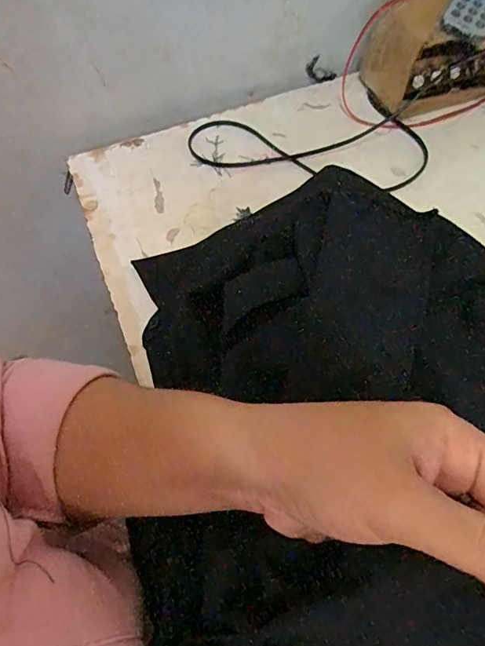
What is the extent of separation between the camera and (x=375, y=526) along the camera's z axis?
0.543ft

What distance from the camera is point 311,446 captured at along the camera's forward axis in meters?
0.184

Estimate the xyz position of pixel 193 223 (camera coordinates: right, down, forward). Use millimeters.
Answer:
(-43, -86, 410)

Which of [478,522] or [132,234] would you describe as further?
[132,234]

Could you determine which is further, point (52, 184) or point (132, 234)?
point (52, 184)

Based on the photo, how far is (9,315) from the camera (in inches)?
22.76

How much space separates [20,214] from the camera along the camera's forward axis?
0.481 meters

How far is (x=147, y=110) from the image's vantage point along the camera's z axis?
1.479ft

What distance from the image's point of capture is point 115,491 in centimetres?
23.9

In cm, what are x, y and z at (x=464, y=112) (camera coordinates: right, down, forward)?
(20.9, -19.9, 46.1)

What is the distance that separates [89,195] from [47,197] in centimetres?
8.3

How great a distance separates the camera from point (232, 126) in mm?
456

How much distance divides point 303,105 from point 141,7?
0.568ft

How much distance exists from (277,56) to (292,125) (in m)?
0.070

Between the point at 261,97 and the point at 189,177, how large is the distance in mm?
130

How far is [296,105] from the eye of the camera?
47.2 cm

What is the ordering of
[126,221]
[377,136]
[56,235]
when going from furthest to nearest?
[56,235] → [377,136] → [126,221]

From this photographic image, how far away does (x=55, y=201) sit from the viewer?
483 millimetres

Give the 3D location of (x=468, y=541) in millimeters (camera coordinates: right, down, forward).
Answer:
(72, 69, 157)

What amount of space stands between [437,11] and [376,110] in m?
0.091

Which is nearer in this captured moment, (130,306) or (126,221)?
(130,306)

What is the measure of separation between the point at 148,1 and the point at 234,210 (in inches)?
6.92

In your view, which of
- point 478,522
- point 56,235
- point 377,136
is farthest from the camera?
point 56,235
